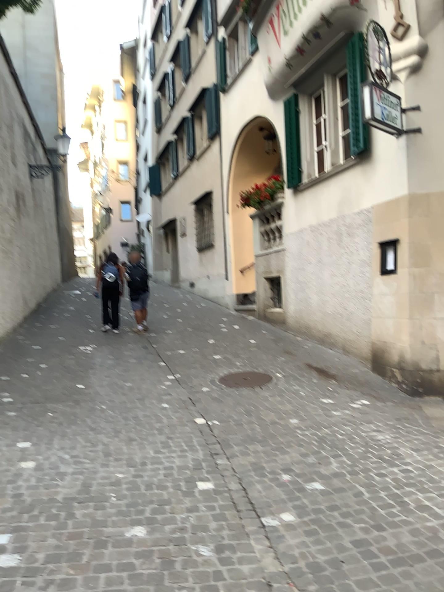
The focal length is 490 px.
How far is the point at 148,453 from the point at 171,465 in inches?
11.5

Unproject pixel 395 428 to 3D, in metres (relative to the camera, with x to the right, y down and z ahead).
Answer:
(1.53, 1.21, 4.30)

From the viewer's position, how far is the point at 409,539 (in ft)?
8.28

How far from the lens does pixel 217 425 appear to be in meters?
4.52

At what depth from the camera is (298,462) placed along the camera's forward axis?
363 cm

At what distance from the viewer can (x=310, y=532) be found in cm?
266

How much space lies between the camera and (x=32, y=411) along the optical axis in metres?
4.84

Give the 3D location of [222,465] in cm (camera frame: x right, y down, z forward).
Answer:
(1, 129, 362)

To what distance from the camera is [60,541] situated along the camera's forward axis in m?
2.54

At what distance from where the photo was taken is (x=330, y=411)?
15.8 ft

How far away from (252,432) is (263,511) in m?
1.41

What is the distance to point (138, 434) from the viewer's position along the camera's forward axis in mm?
4234

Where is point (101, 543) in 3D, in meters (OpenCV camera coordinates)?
(-0.62, 1.31, 2.53)

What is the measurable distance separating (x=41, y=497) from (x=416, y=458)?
261 cm

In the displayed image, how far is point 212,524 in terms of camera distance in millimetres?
2760
